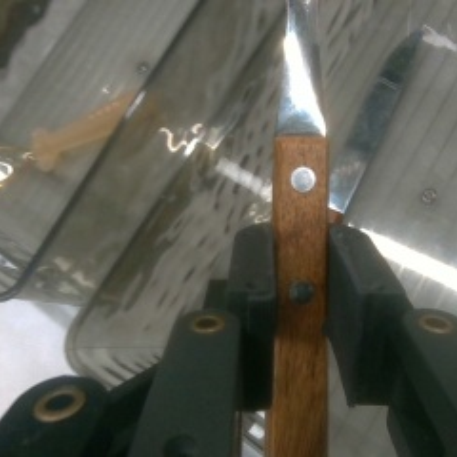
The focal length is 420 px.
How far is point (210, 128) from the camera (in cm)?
14.8
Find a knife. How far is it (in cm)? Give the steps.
Position in the image: (370, 128)
Opposite edges: (357, 116), (386, 131)
Span in pixels = √((386 - 357)² + (131 - 116)²) = 33 px
Physical span ≈ 1.6 cm
Distance from the camera = focal length × physical span / span in pixels = 420 × 1.6 / 33 = 20.4 cm
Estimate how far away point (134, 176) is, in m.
0.172
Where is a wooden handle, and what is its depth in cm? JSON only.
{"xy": [298, 414], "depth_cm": 8.4}
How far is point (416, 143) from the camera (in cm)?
20.2
